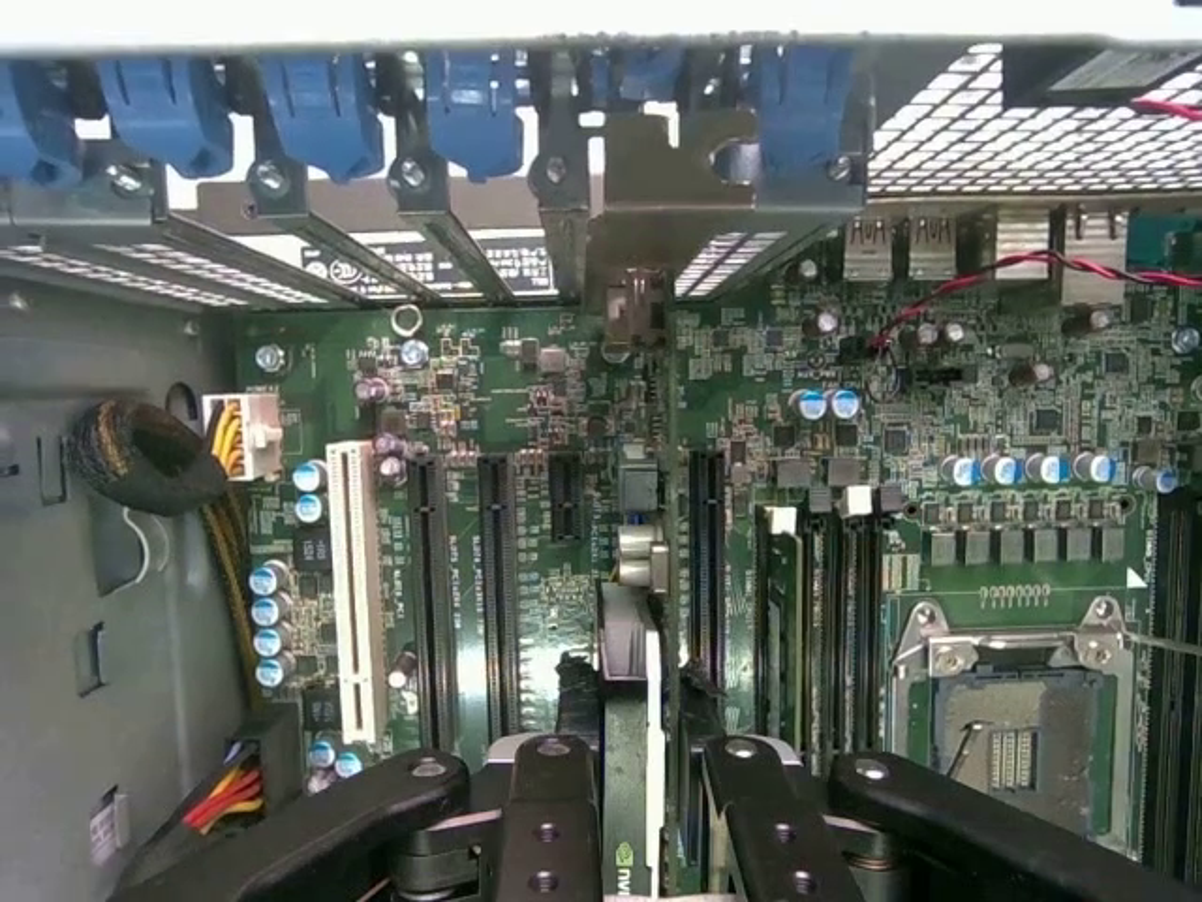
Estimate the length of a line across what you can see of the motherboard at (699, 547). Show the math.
Physical span ~ 27.7 cm
Edge pixels: (249, 524), (1161, 572)
Apparent span = sqrt((1161 - 249)**2 + (572 - 524)**2) = 913 px
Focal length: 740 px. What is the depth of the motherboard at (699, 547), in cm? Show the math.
Distance from the camera = focal length * physical span / apparent span = 740 * 27.7 / 913 = 22.5 cm
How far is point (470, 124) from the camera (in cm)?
9.4
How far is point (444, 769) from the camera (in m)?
0.097
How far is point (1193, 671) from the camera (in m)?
0.226
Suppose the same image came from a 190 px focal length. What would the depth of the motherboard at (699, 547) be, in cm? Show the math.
Distance from the camera = focal length * physical span / apparent span = 190 * 27.7 / 913 = 5.8 cm
